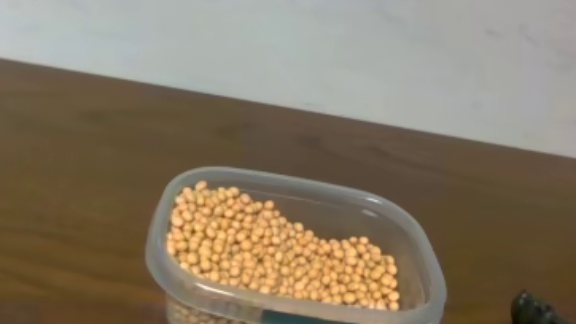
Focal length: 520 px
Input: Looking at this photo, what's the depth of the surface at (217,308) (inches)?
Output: 9.3 inches
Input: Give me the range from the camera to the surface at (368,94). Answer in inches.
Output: 24.7 inches
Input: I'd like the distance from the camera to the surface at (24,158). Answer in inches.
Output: 16.3 inches
